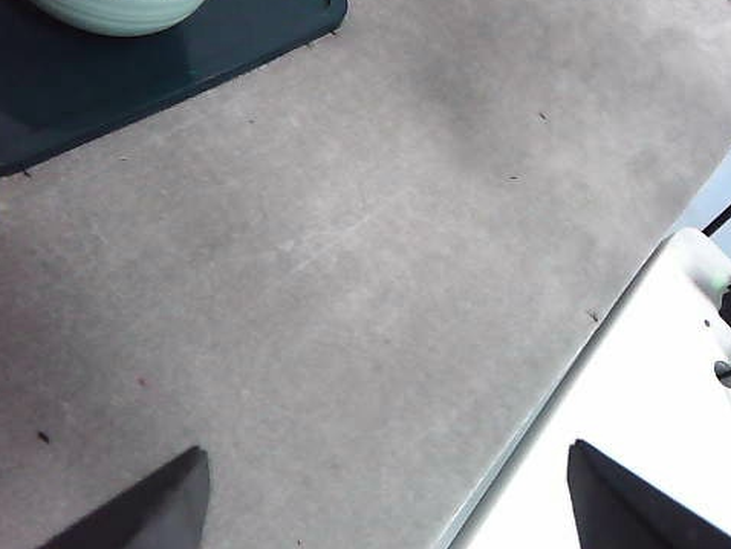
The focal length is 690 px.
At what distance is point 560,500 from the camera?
0.368 metres

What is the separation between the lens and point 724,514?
0.414 m

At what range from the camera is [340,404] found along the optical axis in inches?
13.33

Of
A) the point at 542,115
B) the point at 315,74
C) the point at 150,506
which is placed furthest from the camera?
the point at 542,115

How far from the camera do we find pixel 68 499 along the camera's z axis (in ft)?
0.893

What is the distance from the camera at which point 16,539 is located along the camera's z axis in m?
0.259

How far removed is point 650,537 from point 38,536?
245 mm

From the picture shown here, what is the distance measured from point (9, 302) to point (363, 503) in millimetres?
177

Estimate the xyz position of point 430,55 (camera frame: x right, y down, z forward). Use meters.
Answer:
(0.045, -0.152, 0.486)

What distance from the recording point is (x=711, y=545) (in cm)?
8.3

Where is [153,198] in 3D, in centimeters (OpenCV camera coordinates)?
(-10.4, -3.7, 34.6)

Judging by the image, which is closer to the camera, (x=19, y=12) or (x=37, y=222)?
(x=37, y=222)

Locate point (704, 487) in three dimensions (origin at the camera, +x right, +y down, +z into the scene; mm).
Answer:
(208, 130, 417)

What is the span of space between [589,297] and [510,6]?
253 mm

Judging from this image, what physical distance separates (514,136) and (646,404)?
0.201 meters

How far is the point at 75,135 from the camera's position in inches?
13.26

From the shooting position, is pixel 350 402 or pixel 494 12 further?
pixel 494 12

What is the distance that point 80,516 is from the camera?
0.271 meters

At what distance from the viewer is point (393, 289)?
0.383 meters

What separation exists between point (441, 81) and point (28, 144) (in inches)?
10.48

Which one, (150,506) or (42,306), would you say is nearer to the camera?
(150,506)

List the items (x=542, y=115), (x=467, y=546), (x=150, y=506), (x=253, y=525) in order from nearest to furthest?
(x=150, y=506)
(x=253, y=525)
(x=467, y=546)
(x=542, y=115)

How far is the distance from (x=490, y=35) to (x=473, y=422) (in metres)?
0.306
